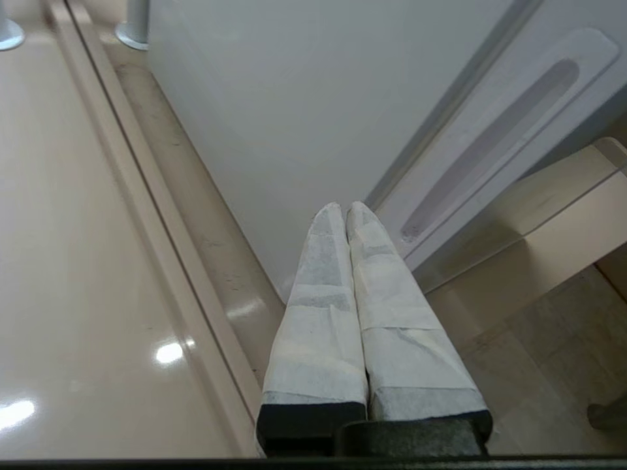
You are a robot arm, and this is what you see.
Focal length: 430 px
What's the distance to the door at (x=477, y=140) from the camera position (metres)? 0.183 metres
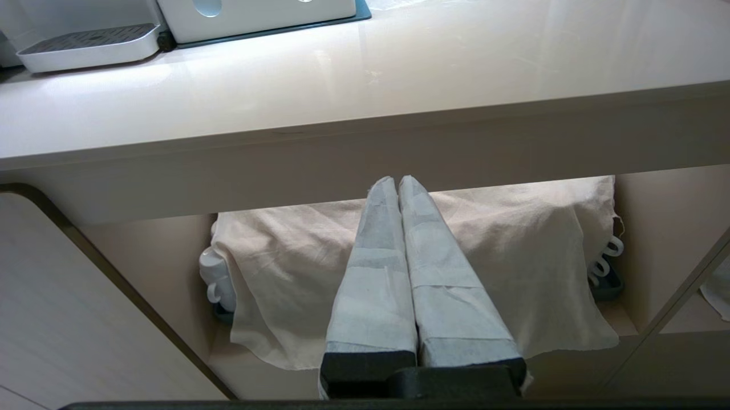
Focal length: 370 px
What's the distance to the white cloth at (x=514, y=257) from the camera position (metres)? 0.636 metres
